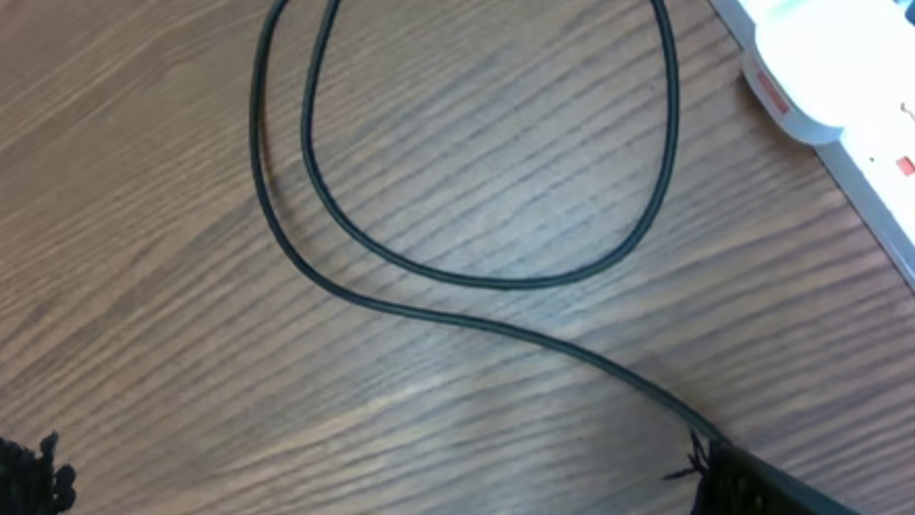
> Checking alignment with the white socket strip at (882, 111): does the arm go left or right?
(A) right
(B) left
(A)
